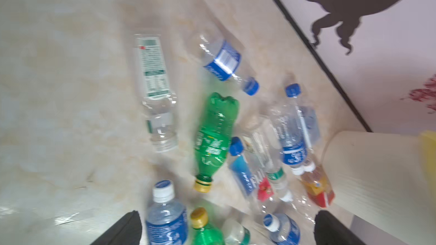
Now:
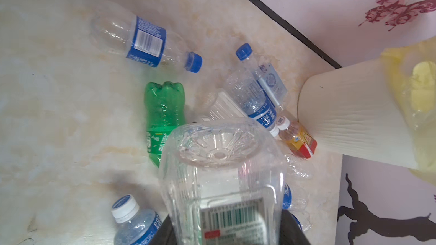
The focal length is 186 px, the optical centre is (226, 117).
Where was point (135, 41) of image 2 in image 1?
[218, 57]
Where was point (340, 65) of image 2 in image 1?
[371, 129]
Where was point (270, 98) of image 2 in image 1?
[305, 139]
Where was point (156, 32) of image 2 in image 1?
[234, 54]
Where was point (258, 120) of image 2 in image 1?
[289, 155]
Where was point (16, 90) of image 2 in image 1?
[119, 66]
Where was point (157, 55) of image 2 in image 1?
[229, 72]
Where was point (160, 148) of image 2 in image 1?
[207, 151]
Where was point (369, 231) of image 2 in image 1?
out of view
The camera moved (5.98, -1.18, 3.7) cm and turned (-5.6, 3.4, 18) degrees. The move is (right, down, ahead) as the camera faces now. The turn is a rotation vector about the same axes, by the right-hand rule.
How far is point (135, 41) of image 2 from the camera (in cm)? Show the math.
Same point in image 1: (218, 57)
Lens distortion: small, but non-square pixels can throw off triangulation
Depth ≈ 24.9 cm
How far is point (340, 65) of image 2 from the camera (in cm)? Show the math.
Same point in image 1: (371, 129)
Lens distortion: small
With the camera's turn undone = (371, 129) rotated by (5.6, -3.4, -18) degrees = (349, 69)
Disparity in x = 349 - 340 = 9 px, too small to triangulate
Depth ≈ 74.3 cm
